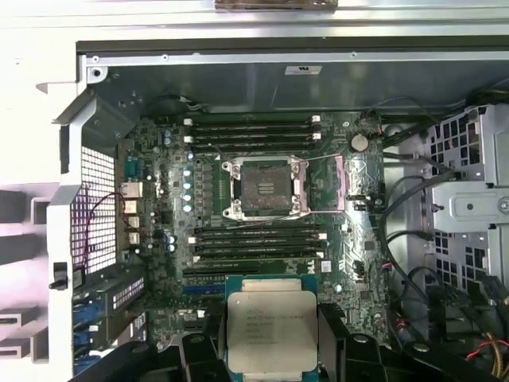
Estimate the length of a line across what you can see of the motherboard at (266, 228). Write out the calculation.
True span ≈ 29.9 cm
Edge pixels: (118, 232), (376, 226)
Span in the image = √((376 − 118)² + (232 − 226)²) = 258 px
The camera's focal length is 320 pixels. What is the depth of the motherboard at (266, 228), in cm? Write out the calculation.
Depth = focal length × true span ÷ span in the image = 320 × 29.9 ÷ 258 = 37.1 cm
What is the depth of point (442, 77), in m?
0.279
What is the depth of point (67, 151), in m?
0.238
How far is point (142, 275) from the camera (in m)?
0.357
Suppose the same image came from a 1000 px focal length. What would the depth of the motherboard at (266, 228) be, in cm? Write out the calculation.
Depth = focal length × true span ÷ span in the image = 1000 × 29.9 ÷ 258 = 115.9 cm
